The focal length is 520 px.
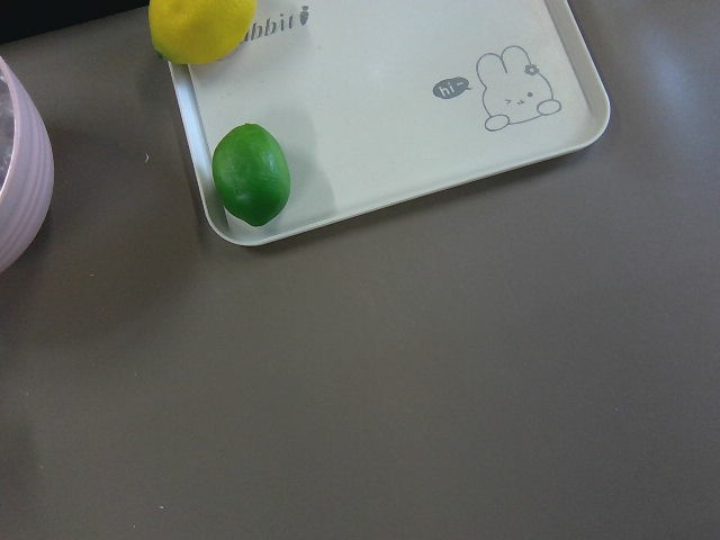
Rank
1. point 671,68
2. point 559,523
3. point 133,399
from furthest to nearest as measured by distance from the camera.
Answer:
1. point 671,68
2. point 133,399
3. point 559,523

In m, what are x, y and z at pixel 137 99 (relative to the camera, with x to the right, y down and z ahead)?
(-0.175, -0.137, 0.412)

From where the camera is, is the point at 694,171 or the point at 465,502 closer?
the point at 465,502

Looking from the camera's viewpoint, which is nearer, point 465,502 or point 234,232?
point 465,502

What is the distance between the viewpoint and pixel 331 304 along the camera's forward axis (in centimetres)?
37.6

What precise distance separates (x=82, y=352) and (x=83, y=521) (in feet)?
0.377

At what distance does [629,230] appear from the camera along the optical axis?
0.377m

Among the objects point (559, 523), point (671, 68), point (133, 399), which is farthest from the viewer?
point (671, 68)

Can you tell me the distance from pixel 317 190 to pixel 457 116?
0.394 feet

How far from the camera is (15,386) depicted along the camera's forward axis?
0.375 metres

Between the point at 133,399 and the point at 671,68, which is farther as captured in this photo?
the point at 671,68

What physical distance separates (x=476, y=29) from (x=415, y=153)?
11.4 centimetres

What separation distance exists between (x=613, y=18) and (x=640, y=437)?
12.38 inches

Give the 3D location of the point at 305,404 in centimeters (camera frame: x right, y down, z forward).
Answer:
(-3.8, 9.1, 36.4)

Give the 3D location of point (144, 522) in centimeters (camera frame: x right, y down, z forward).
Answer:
(-14.7, 17.0, 35.5)

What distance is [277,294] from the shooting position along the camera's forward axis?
1.244 feet

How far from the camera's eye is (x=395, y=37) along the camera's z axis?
1.349ft

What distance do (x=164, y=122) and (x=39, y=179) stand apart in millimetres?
107

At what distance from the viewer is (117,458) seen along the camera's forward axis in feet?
1.191

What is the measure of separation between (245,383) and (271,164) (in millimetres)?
153

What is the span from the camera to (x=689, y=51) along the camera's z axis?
0.400 meters

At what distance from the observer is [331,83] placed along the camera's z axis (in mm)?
406

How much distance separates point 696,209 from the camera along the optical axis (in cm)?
37.7
